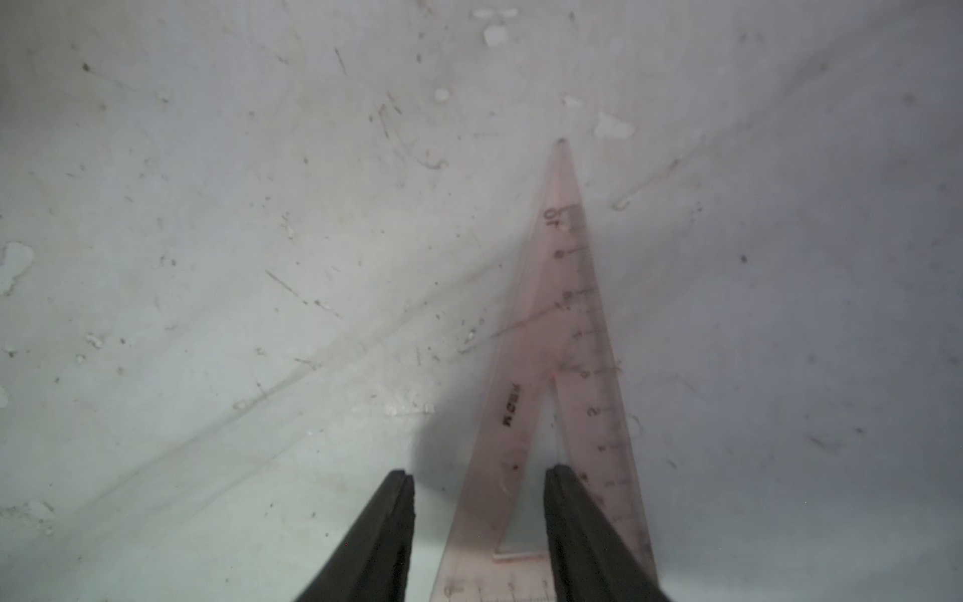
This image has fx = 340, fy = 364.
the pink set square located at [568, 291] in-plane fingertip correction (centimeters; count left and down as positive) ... [-2, -5]
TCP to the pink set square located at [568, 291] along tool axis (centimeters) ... 2
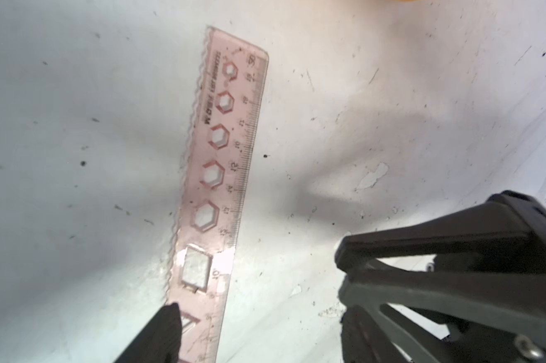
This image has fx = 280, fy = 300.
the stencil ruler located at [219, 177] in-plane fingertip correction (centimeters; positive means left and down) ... [+2, -2]
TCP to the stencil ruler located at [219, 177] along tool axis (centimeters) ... 5
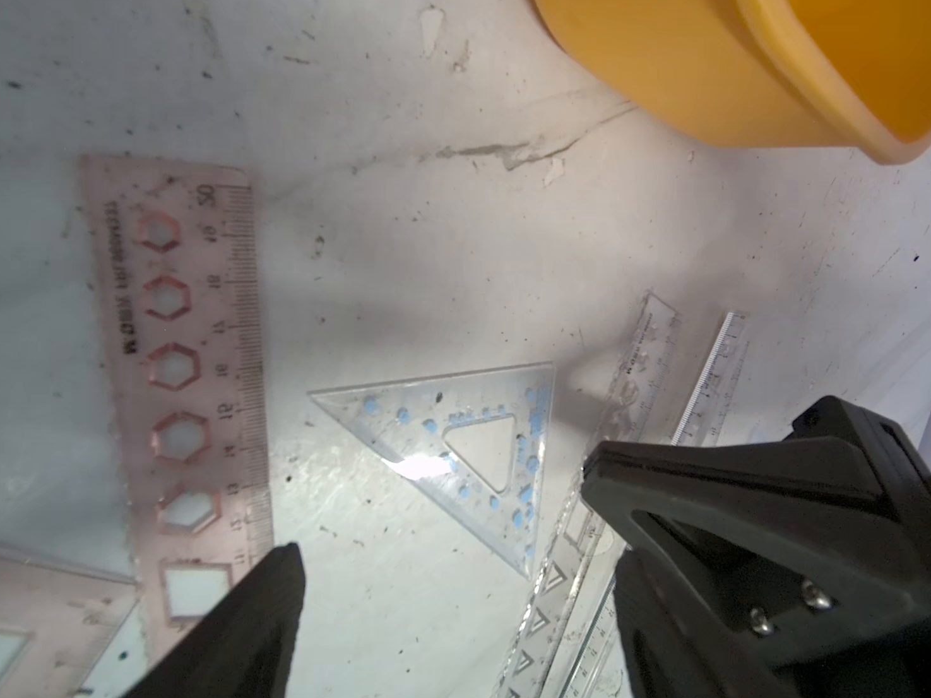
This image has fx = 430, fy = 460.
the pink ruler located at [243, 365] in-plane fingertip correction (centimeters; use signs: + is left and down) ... [+5, -3]
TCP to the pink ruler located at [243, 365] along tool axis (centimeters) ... 3
